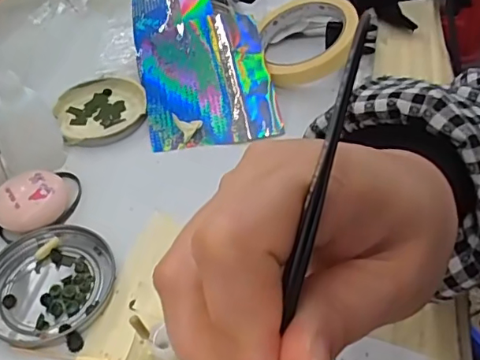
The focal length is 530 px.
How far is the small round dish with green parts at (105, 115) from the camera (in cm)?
44.4
